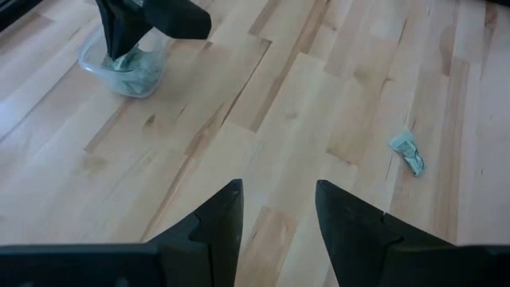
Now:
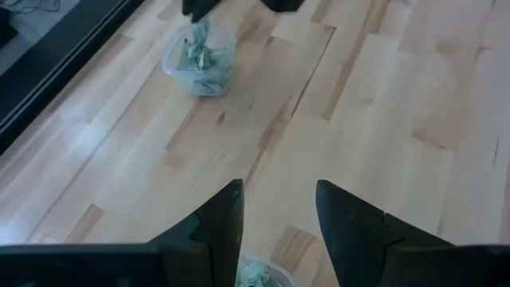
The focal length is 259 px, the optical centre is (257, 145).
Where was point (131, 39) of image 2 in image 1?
[51, 21]
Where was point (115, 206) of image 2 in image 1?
[19, 210]
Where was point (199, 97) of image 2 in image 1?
[126, 97]
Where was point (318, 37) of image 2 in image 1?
[254, 48]
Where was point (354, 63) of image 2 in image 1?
[284, 78]
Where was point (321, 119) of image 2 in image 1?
[249, 130]
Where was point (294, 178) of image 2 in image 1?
[218, 186]
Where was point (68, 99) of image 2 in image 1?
out of view
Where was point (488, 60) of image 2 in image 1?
[390, 90]
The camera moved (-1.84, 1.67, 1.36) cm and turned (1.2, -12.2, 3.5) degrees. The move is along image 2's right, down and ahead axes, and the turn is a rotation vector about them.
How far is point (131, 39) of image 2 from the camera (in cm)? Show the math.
In image 1: (51, 21)
Lens distortion: small
With the camera's turn undone = (51, 21) rotated by (-1.2, 12.2, -3.5) degrees = (125, 52)
Shift in y = 52 - 39 = 13 px
Pixels from centre = 52 - 145 = -93 px
Depth = (focal length * move down - pixels from centre * move ahead) / shift = (259 * 1.67 - (-93) * 1.36) / 13 = (432.53 - (-126.48)) / 13 = 559.01 / 13 = 43.0 cm
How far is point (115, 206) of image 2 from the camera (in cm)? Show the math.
In image 1: (19, 210)
Lens distortion: small
With the camera's turn undone = (19, 210) rotated by (-1.2, 12.2, -3.5) degrees = (108, 217)
Shift in y = 217 - 206 = 11 px
Pixels from centre = 217 - 145 = 72 px
Depth = (focal length * move down - pixels from centre * move ahead) / shift = (259 * 1.67 - 72 * 1.36) / 11 = (432.53 - 97.92) / 11 = 334.61 / 11 = 30.4 cm
